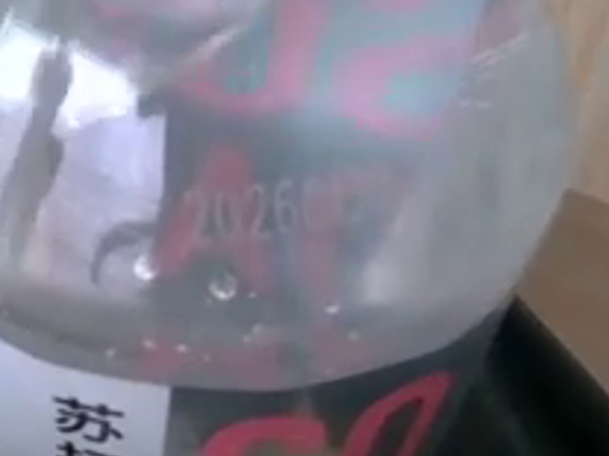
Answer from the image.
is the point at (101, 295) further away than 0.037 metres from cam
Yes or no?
Yes.
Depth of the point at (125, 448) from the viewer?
0.074 metres.
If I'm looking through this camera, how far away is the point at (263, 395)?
0.072 metres.
